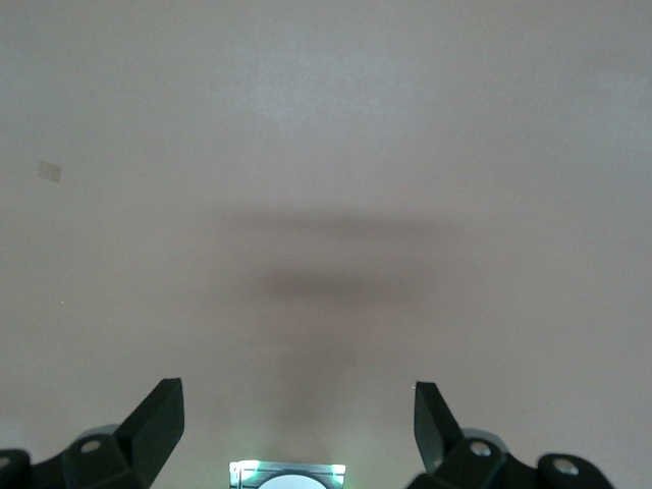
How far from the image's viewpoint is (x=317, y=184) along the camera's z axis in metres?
0.55

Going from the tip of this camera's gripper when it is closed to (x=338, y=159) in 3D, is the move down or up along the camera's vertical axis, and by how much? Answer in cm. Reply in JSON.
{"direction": "up", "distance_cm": 17.9}

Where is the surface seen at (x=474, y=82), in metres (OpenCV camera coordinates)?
(0.193, -0.217, 0.518)

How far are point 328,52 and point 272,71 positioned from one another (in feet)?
0.25

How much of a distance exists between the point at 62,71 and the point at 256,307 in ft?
1.33

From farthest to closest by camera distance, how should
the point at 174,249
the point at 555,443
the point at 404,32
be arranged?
1. the point at 555,443
2. the point at 174,249
3. the point at 404,32

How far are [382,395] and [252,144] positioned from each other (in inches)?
17.39

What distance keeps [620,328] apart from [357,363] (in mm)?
421

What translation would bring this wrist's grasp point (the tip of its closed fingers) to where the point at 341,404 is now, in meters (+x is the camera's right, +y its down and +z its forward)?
(0.033, 0.201, 0.482)

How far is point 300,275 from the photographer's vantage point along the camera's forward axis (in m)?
0.59

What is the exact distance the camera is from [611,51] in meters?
0.51

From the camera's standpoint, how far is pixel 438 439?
0.12m

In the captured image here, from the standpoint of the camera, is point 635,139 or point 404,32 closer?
point 404,32

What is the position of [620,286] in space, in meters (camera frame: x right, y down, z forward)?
(0.448, 0.062, 0.599)

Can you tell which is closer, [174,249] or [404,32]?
[404,32]

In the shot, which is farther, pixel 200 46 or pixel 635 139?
pixel 635 139

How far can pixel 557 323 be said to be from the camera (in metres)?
0.61

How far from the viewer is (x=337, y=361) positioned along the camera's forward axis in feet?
2.05

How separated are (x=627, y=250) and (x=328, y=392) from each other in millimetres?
506

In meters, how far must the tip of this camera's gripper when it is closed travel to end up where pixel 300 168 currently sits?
0.42

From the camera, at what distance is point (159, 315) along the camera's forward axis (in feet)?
1.97

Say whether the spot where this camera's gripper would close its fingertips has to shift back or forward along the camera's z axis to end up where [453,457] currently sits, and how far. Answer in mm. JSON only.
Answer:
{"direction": "back", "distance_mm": 62}

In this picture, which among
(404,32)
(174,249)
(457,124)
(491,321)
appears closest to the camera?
(404,32)

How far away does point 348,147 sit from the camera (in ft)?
1.77

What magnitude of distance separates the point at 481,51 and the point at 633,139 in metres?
0.25

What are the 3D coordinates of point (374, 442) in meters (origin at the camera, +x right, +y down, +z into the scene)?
(0.078, 0.334, 0.667)

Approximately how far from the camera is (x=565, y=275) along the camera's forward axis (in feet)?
1.95
